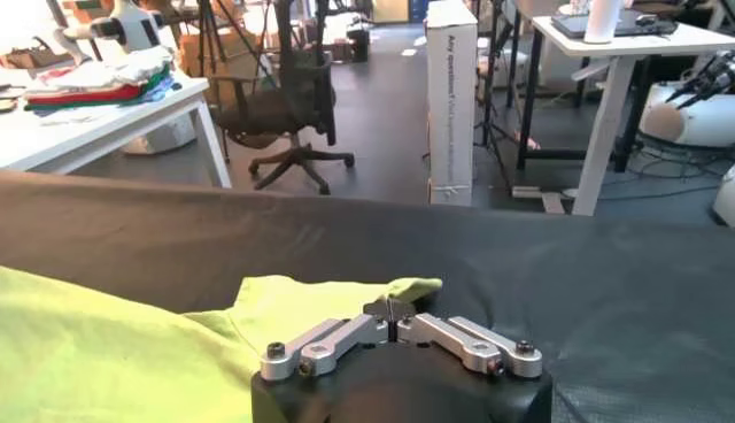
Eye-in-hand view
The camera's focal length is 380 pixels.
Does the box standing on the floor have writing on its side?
Yes, there is writing running along its side.
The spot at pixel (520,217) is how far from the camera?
Somewhere near 37.4 cm.
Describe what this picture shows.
A robot gripper is at a piece of yellow-green cloth on a dark surface, with a cluttered workspace of desks, a chair and equipment behind it.
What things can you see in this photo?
There is a gripper, a piece of cloth, an office chair, some tables, a tall box and a pile of folded fabric.
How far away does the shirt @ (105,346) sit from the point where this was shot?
It's roughly 27.4 cm from the lens.
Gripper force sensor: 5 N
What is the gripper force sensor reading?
5 N
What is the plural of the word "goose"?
Geese
